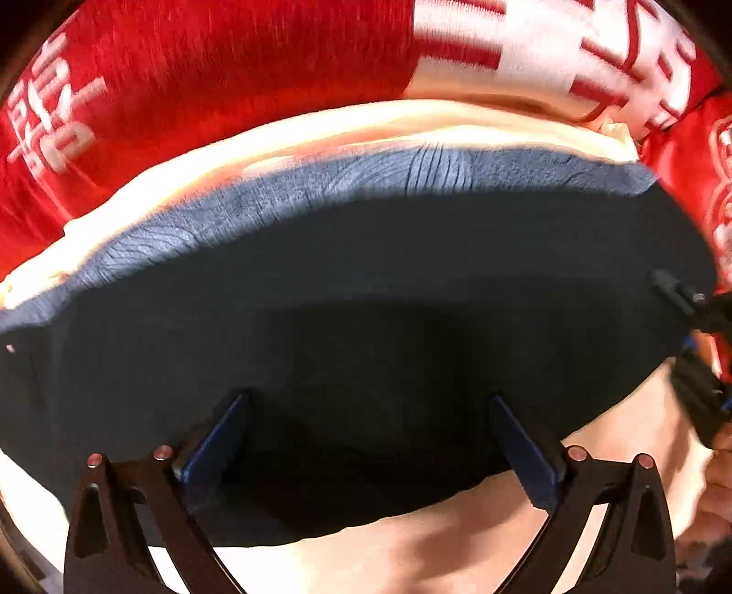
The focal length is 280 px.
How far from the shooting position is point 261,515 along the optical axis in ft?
0.448

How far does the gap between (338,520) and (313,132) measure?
10.40 inches

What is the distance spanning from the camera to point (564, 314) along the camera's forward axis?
16.8 cm

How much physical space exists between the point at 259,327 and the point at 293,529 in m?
0.135

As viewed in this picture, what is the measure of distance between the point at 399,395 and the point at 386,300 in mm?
58

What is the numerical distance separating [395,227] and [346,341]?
0.276 feet

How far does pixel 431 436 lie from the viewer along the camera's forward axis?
15.1 cm

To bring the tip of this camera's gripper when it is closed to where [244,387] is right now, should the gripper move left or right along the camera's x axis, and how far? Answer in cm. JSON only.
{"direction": "left", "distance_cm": 7.8}

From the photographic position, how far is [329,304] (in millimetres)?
175

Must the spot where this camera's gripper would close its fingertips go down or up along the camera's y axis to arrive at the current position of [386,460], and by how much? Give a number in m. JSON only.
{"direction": "down", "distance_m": 0.053}

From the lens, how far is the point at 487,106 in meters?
0.129

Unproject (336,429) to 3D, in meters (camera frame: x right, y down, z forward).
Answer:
(-0.017, 0.070, 0.155)

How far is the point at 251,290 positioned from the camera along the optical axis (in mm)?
178

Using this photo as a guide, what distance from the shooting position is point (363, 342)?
168mm

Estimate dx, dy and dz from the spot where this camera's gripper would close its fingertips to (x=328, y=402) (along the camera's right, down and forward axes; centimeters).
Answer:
(-2.2, 2.0, 2.9)

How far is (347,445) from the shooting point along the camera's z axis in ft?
0.497

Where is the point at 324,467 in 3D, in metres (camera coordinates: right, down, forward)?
(-0.025, 0.093, 0.148)

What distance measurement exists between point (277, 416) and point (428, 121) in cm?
23.8

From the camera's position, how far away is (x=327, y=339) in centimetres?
17.0

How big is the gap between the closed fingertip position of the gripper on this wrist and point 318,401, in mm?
45

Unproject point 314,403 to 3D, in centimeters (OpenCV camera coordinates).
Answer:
(-3.1, 5.5, 16.0)

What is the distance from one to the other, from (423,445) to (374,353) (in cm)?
6.3
